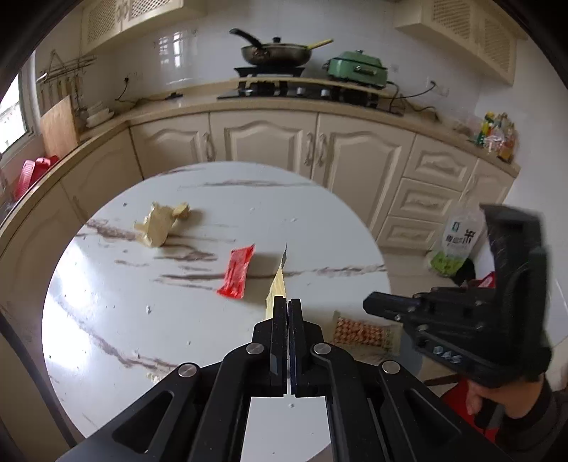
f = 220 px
If I'm looking through this camera, how far away is the surface at [200, 95] in cm? Roughly is fine. Approximately 88 centimetres.
Give the pixel coordinates of the green cooker. [357, 68]
What is the depth value of the crumpled beige wrapper at [161, 224] in cm? Roughly is fine. Approximately 30 centimetres.
